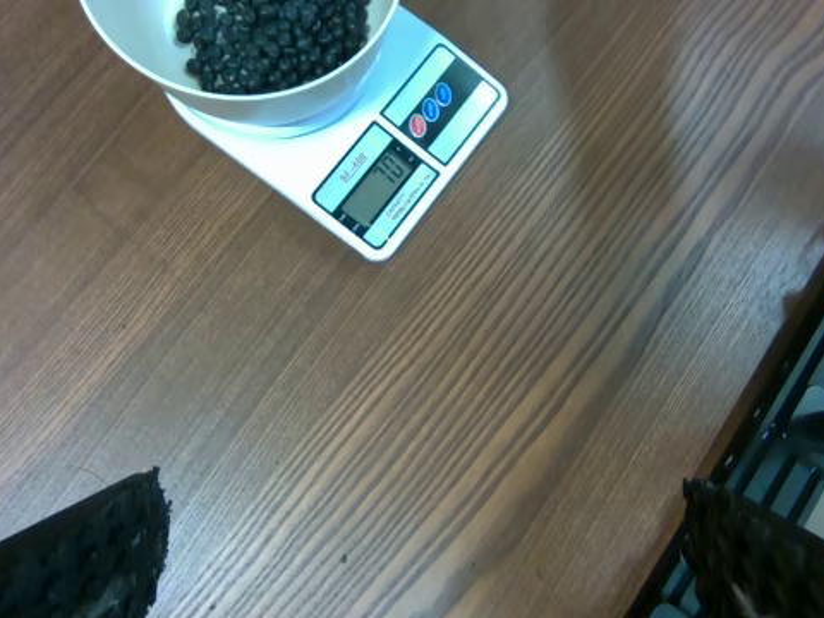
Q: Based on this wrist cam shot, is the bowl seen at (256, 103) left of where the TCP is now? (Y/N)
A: Y
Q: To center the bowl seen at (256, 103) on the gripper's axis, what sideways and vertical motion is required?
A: left 9 cm, up 4 cm
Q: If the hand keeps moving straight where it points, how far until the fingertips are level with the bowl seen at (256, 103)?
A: approximately 22 cm
